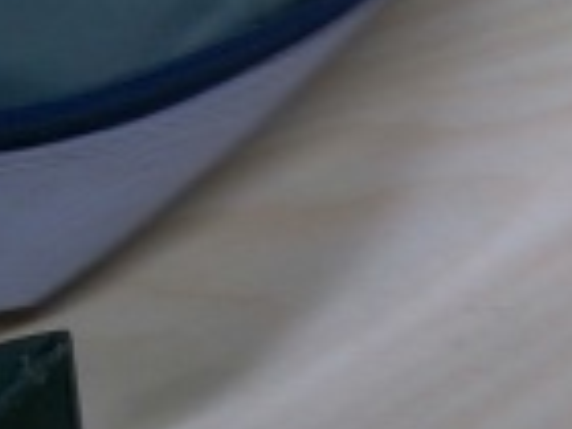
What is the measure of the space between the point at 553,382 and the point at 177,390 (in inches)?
2.50

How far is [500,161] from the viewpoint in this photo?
176mm

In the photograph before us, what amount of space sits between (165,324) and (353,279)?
33 mm

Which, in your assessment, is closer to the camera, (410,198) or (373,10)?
(410,198)

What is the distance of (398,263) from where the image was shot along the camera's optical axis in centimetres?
16.1

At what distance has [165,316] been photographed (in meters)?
0.155

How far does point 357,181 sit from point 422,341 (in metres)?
0.036

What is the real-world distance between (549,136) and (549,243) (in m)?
0.027

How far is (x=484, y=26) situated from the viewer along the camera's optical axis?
0.653 ft

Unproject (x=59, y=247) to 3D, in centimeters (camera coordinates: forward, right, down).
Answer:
(14.4, -3.4, 0.5)

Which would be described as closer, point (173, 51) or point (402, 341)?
point (402, 341)

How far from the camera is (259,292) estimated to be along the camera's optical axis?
15.8 cm

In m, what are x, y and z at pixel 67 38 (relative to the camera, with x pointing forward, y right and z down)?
(0.190, -0.042, -0.034)

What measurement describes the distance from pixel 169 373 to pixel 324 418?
26 millimetres

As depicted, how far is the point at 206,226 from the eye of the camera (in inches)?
6.52

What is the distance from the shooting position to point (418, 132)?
0.180 metres

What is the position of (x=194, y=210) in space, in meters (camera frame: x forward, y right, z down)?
(0.168, -0.016, 0.000)

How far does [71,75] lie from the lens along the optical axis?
0.184 meters

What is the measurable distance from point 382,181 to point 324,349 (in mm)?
38

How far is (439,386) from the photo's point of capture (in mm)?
147
